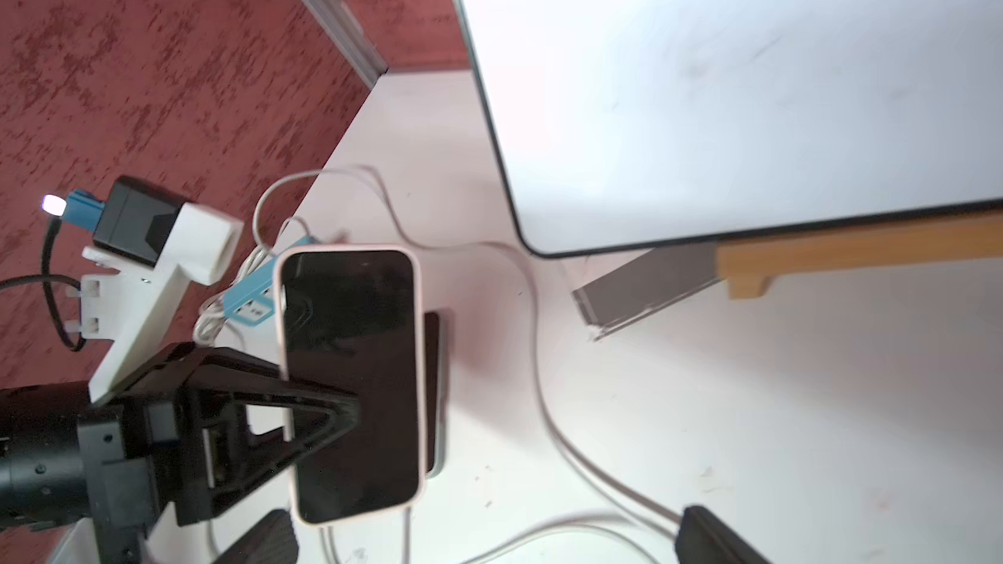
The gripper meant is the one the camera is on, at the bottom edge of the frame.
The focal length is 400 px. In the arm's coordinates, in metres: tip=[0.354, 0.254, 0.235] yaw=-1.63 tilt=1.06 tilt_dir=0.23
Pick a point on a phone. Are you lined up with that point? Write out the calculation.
Phone: at (350, 318)
Where the gripper would land, going straight down: (636, 548)
Error right in the image ≈ -0.103 m
Error up in the image ≈ 0.098 m
Image right, in the arm's axes = (cos(yaw), sin(yaw)) = (cos(-1.63), sin(-1.63)) = (-0.059, -0.998)
Image up, in the arm's axes = (-sin(yaw), cos(yaw)) = (0.998, -0.059)
Move = error right × image right + error up × image up = -0.103 × (-0.059, -0.998) + 0.098 × (0.998, -0.059) = (0.104, 0.097) m
Target = tip + move = (0.354, 0.254) + (0.104, 0.097) = (0.458, 0.351) m
Length of the move = √(0.104² + 0.097²) = 0.142 m
Lined up (within 0.02 m)? 0.142 ≥ 0.02, so no
